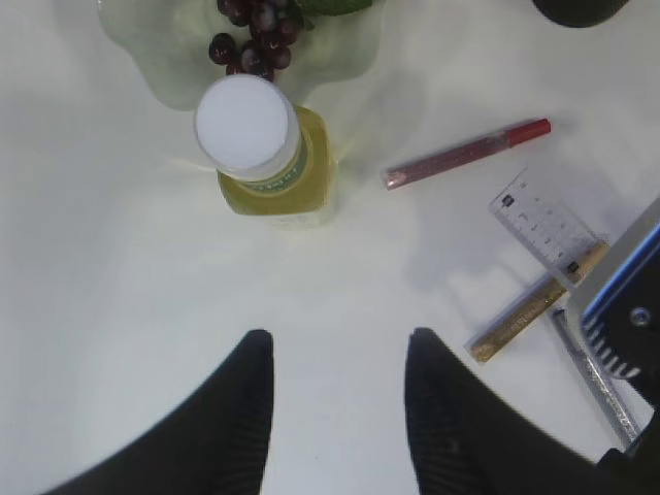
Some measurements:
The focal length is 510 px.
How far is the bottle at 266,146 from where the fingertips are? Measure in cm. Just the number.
10.4
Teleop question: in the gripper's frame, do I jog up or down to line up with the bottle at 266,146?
up
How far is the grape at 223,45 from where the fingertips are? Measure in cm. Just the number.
32.0
